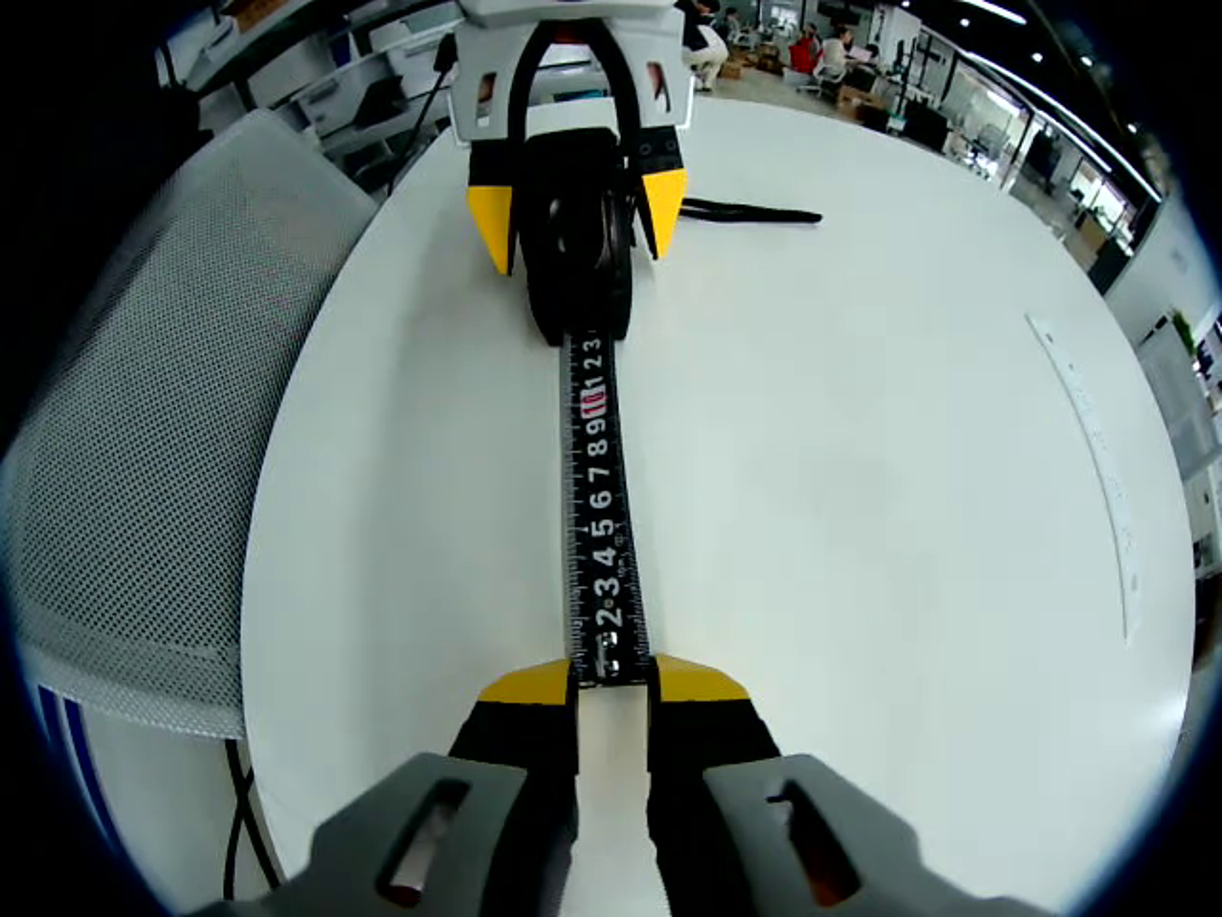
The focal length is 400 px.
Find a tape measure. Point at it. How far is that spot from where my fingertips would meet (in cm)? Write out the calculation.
Where the fingertips would meet: at (630, 656), depth ≈ 12.5 cm
Tape measure: at (608, 635), depth ≈ 11.8 cm
Ahead = object depth - fingertip depth = 11.8 - 12.5 = -0.7 cm
Right of the fingertips ≈ -0.7 cm
Down from the fingertips ≈ -1.1 cm
Distance = √(ahead² + right² + down²) = √((-0.7)² + (-0.7)² + (-1.1)²) = 1.5 cm
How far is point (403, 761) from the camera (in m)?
0.11
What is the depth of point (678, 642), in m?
0.13
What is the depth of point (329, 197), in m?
0.22
